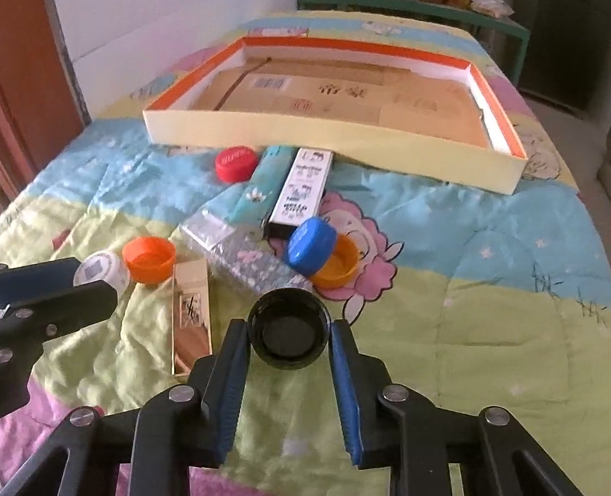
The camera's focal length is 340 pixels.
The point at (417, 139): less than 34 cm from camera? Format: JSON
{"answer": true}
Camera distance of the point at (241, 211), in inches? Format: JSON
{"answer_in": 7.6}
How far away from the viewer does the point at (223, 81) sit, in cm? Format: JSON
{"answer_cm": 32.6}
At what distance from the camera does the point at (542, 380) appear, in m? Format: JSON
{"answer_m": 0.129}
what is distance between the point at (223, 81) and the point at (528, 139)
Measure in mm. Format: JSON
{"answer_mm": 329}
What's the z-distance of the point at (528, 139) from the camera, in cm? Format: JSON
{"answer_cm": 27.5}
